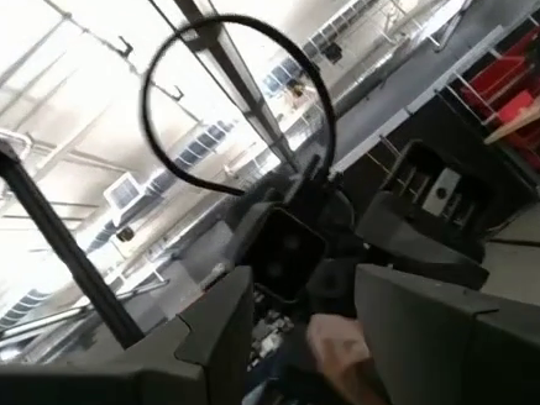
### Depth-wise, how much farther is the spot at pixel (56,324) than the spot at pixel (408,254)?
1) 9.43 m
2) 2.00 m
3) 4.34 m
3

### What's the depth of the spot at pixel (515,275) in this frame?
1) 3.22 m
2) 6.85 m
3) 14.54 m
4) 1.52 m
1

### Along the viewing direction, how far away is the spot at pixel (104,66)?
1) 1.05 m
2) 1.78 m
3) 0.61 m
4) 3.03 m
4

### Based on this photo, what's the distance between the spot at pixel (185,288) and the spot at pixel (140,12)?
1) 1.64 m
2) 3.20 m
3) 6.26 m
2

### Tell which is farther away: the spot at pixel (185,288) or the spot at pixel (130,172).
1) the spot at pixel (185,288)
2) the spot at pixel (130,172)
1

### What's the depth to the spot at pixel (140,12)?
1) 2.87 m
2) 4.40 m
1

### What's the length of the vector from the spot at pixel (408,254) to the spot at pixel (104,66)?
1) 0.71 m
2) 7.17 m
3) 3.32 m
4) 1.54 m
3

